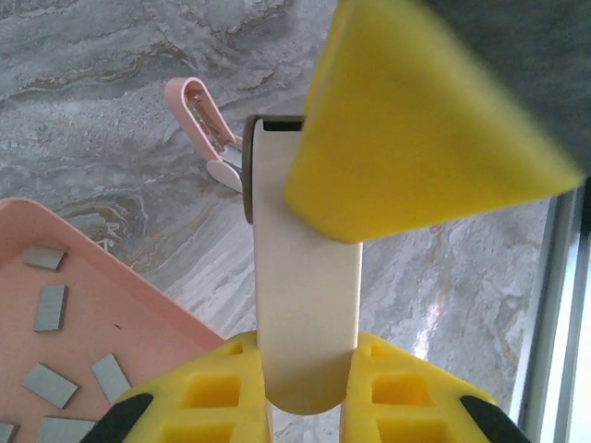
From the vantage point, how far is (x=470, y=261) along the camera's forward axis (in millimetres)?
275

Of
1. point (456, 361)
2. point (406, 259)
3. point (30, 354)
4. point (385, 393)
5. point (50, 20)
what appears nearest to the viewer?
point (385, 393)

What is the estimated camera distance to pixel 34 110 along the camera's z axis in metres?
0.266

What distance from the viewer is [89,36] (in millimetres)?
305

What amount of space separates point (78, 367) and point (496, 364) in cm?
26.1

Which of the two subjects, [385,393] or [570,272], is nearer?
[385,393]

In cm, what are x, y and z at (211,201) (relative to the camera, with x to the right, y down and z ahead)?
(-6.4, -1.5, 25.9)

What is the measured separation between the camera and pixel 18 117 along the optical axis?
0.856 feet

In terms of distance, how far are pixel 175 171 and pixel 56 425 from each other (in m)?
0.167

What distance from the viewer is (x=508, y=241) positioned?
0.949 feet

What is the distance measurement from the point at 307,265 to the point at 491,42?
0.161 ft

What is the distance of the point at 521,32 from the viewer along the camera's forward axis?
3.8cm

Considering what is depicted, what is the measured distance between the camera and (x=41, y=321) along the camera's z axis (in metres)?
0.201

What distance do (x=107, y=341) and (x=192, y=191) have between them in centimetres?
11.1

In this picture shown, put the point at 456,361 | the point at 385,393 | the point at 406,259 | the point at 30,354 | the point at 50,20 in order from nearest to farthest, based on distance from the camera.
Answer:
the point at 385,393 < the point at 30,354 < the point at 456,361 < the point at 406,259 < the point at 50,20

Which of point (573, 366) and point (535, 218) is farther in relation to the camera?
point (535, 218)

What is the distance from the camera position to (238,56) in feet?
1.065

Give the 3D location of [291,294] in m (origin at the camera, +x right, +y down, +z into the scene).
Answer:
(-0.002, 0.015, 0.075)

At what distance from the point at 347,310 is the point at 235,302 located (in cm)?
16.8

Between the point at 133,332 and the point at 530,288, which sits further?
the point at 530,288

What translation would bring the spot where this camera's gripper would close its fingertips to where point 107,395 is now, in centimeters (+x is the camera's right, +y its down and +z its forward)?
(-10.4, 5.8, 9.9)

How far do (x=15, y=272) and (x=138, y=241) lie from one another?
7.0cm

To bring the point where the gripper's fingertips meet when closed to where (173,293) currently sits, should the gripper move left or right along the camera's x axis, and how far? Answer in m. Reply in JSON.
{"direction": "left", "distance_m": 0.081}

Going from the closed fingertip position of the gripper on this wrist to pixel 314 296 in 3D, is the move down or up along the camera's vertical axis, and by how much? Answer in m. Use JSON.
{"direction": "up", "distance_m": 0.020}

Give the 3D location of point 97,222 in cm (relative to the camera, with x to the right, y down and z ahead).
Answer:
(-13.4, 0.1, 23.8)

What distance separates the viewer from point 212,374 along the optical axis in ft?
0.227

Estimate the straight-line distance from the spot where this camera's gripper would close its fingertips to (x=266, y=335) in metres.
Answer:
0.022
